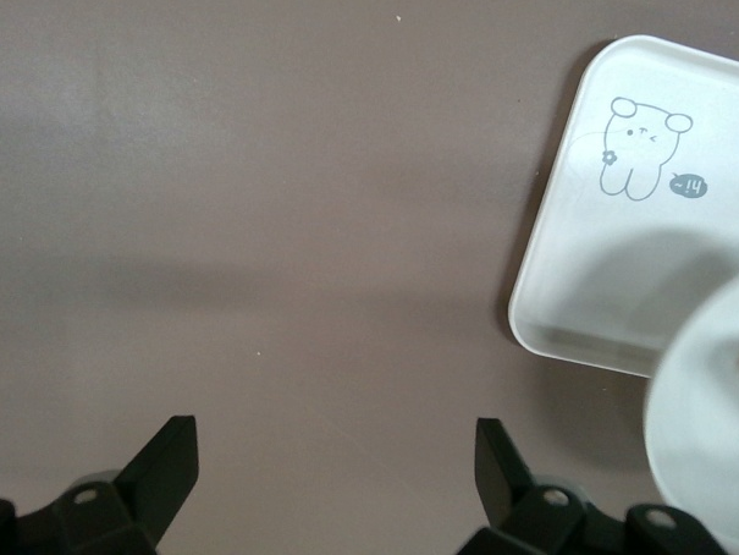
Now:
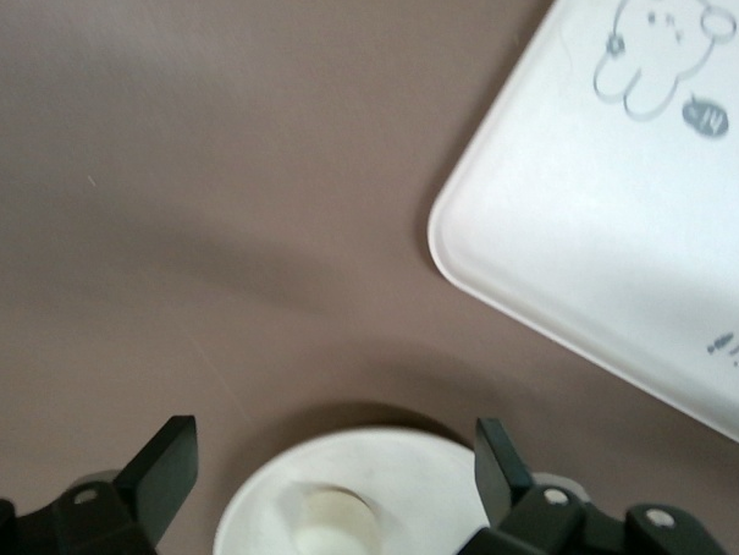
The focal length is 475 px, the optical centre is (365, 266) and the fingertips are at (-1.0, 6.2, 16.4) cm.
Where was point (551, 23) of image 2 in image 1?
[561, 159]
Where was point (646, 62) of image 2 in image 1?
[635, 162]
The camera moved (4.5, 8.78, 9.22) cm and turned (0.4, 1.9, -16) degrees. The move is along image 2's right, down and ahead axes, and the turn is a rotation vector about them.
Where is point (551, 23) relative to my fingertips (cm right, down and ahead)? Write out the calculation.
In image 1: (561, 159)
Lens distortion: small
Corrected for the turn = (561, 159) rotated by (-0.4, -1.9, 16) degrees = (564, 219)
Shift in y = 219 - 23 = 196 px
Pixels from centre = 219 - 266 = -47 px
Depth = (focal length * move down - pixels from centre * move ahead) / shift = (475 * 8.78 - (-47) * 9.22) / 196 = (4170.5 - (-433.34)) / 196 = 4603.84 / 196 = 23.5 cm
Right of the camera ~ 9.3 cm
Down from the camera ~ -12.2 cm
From the fingertips = (right, down, depth) - fingertips = (9.3, -12.2, 23.5) - (-1.0, 6.2, 16.4) = (10.3, -18.4, 7.1) cm
Between the fingers? no
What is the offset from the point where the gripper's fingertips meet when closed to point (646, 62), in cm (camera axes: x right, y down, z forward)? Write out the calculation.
In image 1: (635, 162)
Lens distortion: small
Corrected for the turn = (635, 162) rotated by (-0.4, -1.9, 16) degrees = (632, 242)
Shift in y = 242 - 62 = 180 px
Pixels from centre = 242 - 266 = -24 px
Depth = (focal length * move down - pixels from centre * move ahead) / shift = (475 * 8.78 - (-24) * 9.22) / 180 = (4170.5 - (-221.28)) / 180 = 4391.78 / 180 = 24.4 cm
Right of the camera ~ 14.6 cm
Down from the camera ~ -10.6 cm
From the fingertips = (right, down, depth) - fingertips = (14.6, -10.6, 24.4) - (-1.0, 6.2, 16.4) = (15.6, -16.8, 8.0) cm
Between the fingers? no
